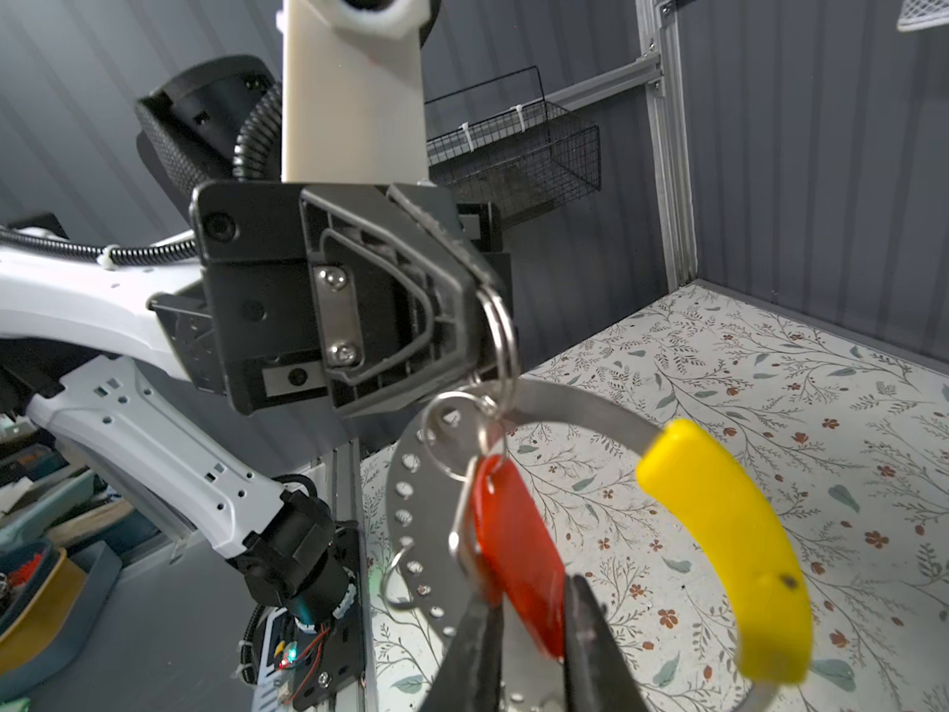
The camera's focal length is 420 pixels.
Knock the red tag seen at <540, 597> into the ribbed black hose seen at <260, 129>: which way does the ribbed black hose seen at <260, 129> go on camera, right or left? Left
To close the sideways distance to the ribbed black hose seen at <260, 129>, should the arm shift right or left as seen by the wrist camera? Left
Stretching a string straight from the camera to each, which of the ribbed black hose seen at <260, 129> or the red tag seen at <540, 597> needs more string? The ribbed black hose
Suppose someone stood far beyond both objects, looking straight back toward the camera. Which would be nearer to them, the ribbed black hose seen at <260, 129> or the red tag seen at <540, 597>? The ribbed black hose
